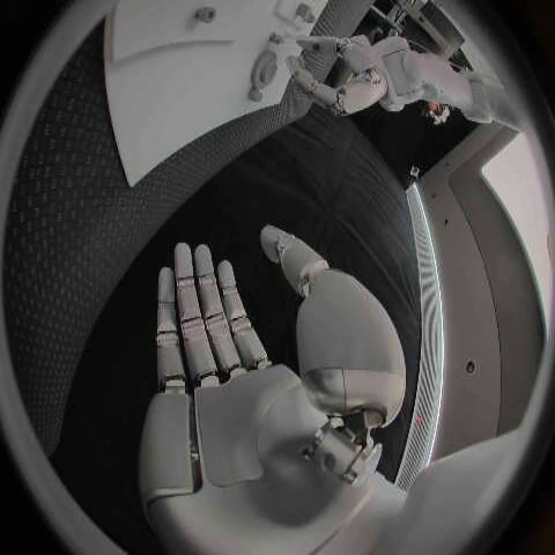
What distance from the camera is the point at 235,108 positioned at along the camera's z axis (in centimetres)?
20.8

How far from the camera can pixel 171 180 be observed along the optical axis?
19.6 cm

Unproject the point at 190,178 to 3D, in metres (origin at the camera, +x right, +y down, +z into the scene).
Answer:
(-0.149, -0.142, 0.238)

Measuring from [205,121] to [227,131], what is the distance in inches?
3.10

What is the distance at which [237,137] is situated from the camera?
288 millimetres

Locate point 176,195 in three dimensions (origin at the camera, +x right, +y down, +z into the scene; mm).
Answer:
(-170, -113, 230)

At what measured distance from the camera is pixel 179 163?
0.189 metres

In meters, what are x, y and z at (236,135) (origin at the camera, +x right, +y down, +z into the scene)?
(-0.079, -0.244, 0.281)

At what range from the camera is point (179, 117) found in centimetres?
13.1

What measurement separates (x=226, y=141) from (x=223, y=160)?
0.146 feet

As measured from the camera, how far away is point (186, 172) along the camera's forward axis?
8.63 inches

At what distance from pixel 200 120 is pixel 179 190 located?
10.5cm

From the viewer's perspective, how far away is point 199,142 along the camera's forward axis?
0.198m

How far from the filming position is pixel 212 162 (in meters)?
0.270

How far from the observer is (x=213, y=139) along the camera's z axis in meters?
0.224
